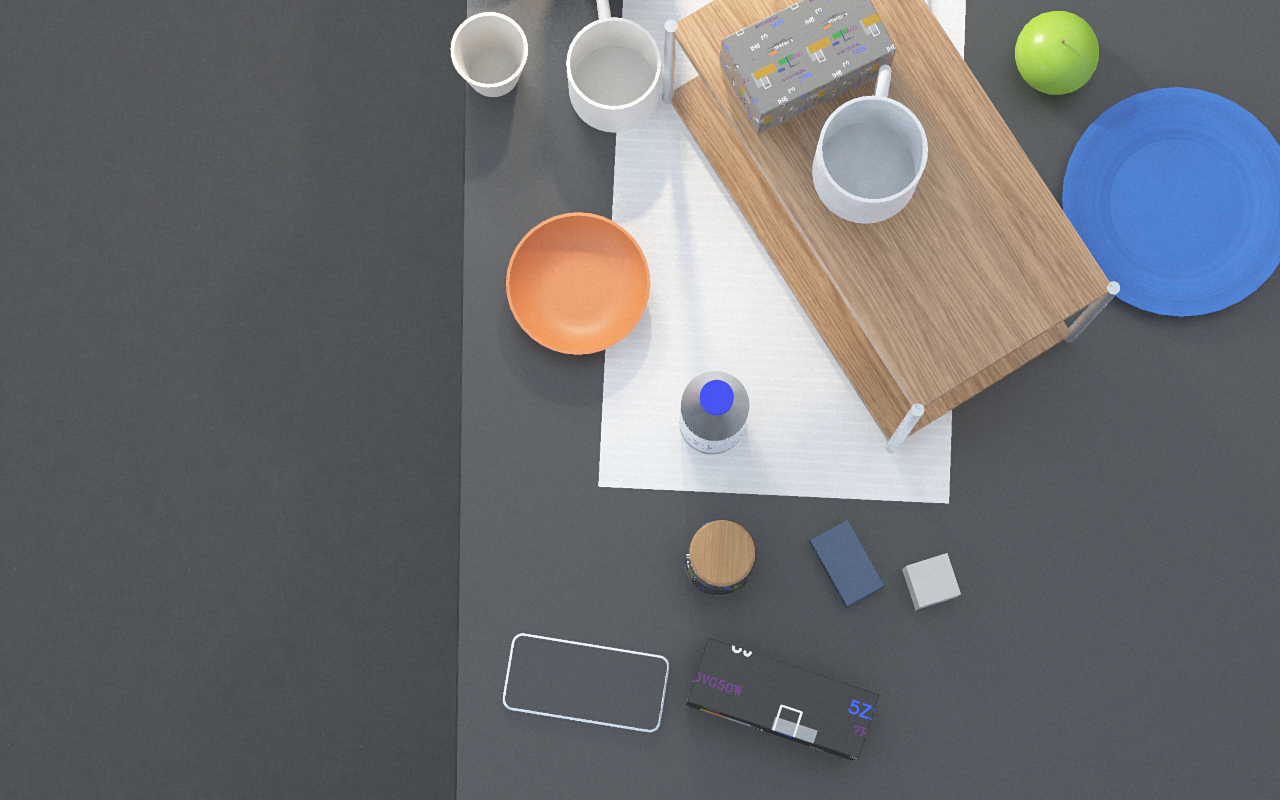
From the camera's point of view, is point x=64, y=749 or the mug at x=613, y=73 farther away? point x=64, y=749
Compute the depth of the box at x=782, y=699 in camera coordinates. [meters] A rough figure will do. 2.6 m
Report the point-to-point distance between point x=1233, y=641 and the box at x=782, y=699. [meters] A rough figure will do. 0.4 m
Please report the distance between the lens and the cup at x=489, y=53. [meters] A rough figure will do. 2.7 m
What is the distance between the camera and point x=805, y=174? [meters] A rough figure will do. 2.5 m
